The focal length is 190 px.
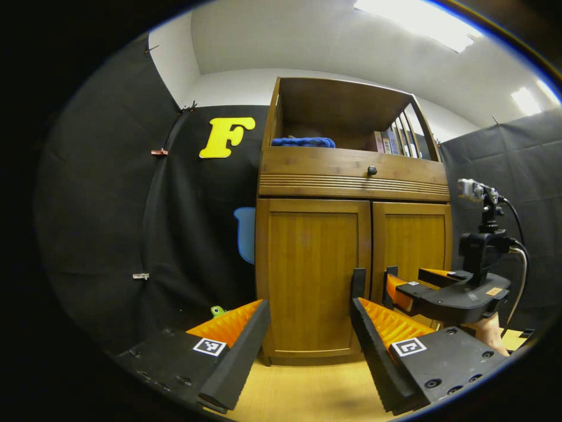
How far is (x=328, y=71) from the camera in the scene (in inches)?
54.83

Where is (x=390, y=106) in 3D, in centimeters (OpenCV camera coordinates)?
(49.1, -57.1, 64.7)

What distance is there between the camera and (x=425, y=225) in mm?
415

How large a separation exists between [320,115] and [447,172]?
1088 mm

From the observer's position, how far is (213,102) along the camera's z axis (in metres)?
1.117

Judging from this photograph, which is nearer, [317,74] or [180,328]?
[180,328]

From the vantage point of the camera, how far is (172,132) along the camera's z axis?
3.091 feet

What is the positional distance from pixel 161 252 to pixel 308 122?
1065 millimetres

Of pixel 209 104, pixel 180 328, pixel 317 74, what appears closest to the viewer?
pixel 180 328

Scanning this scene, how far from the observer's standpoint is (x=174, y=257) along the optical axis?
2.655 ft

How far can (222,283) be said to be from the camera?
841 mm

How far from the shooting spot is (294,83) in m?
0.625

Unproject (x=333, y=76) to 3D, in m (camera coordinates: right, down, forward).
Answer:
(0.461, -1.553, 1.376)

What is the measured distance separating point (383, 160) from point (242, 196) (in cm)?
67.4

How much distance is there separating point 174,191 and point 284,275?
2.551 feet

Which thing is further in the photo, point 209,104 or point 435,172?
point 209,104

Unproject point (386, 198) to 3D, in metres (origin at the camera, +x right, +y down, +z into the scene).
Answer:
(0.272, -0.039, 0.432)

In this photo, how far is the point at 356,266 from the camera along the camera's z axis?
0.414 m

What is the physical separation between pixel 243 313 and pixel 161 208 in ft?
3.070

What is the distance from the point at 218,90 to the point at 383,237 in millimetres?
1617

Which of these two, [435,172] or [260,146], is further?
[260,146]

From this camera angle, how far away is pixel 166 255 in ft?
2.607

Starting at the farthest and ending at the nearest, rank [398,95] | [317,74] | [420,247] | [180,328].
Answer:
[317,74]
[180,328]
[398,95]
[420,247]
